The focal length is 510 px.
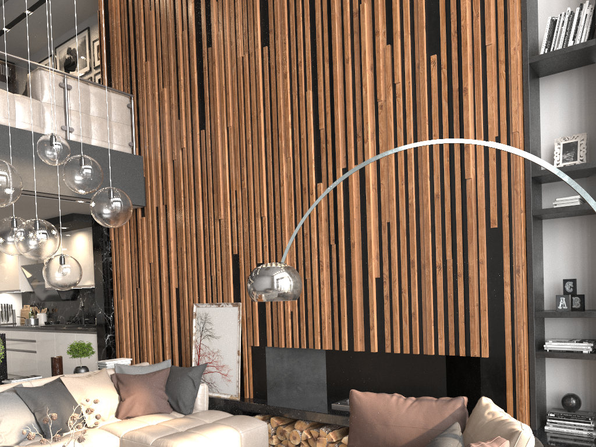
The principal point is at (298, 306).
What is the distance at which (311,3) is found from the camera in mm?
4616

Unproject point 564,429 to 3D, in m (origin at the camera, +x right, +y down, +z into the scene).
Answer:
(1.94, 0.90, 3.70)

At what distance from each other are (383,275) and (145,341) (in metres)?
3.36

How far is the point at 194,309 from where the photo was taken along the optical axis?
5.68 m

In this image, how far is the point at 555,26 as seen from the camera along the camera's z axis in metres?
3.62

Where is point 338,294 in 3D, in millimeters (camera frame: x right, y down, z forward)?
(364, -105, 4578)

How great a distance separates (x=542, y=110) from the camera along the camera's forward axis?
3.94 metres

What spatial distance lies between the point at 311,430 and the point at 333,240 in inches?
68.1

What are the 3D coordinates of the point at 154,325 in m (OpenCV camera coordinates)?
(-1.74, 0.23, 6.18)

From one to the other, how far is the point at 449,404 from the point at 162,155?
4.51m

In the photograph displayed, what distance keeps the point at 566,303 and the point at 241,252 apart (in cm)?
301

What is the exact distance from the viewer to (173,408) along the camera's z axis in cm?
513

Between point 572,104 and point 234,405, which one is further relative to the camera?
point 234,405

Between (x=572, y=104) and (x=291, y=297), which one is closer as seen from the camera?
(x=291, y=297)

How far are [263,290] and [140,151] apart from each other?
13.9 ft

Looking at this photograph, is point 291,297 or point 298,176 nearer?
point 291,297

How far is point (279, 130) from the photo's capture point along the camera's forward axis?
487cm

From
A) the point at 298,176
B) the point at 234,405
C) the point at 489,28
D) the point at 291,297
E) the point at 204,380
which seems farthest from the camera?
the point at 204,380

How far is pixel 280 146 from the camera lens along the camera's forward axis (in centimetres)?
486

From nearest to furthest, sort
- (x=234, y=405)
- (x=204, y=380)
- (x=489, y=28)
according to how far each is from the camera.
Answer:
(x=489, y=28), (x=234, y=405), (x=204, y=380)

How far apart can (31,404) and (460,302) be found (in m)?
3.66

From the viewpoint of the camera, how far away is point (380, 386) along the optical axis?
4866 millimetres

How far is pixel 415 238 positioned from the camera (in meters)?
4.10
